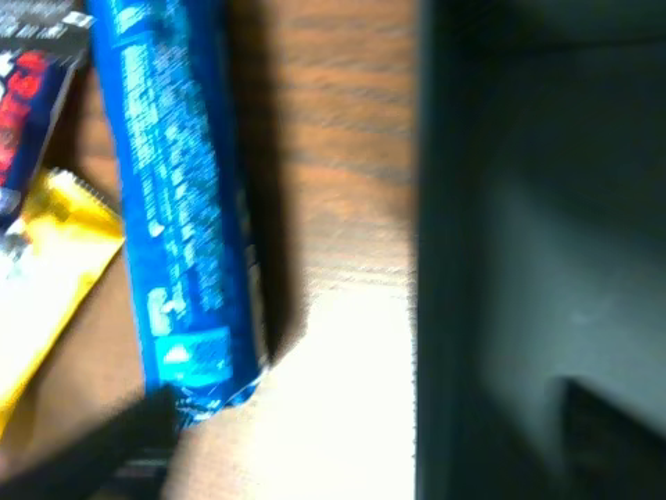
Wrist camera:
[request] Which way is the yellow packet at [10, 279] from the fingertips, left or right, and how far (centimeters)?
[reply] 14.5 to the left
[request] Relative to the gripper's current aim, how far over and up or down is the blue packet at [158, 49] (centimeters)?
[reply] 6.1 to the left, then 7.0 up
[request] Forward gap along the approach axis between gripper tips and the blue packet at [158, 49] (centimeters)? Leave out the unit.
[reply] 7.3
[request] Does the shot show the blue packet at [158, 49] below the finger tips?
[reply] no
